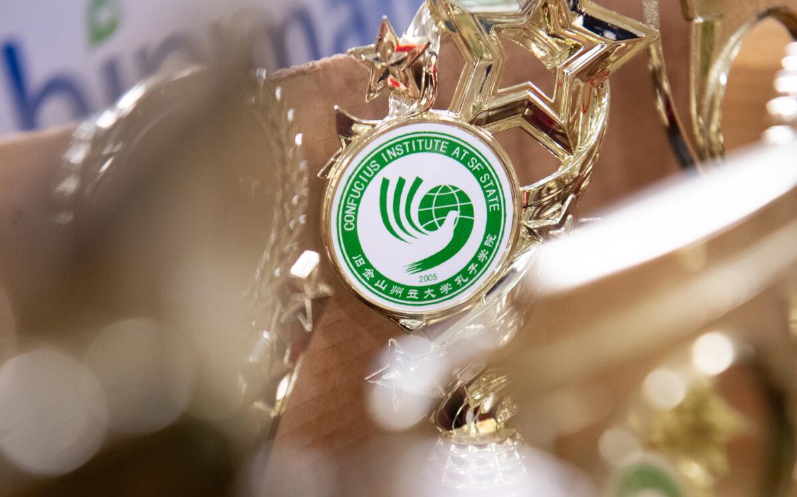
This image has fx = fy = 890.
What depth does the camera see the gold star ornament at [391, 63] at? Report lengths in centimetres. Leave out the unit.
22.2
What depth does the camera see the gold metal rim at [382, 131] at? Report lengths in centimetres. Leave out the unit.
22.6
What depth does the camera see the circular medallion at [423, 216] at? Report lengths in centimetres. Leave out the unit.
23.2
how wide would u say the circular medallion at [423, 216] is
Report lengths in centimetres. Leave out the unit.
5.3
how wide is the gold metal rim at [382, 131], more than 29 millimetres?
Yes
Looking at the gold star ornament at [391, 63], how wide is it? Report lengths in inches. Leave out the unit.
0.8
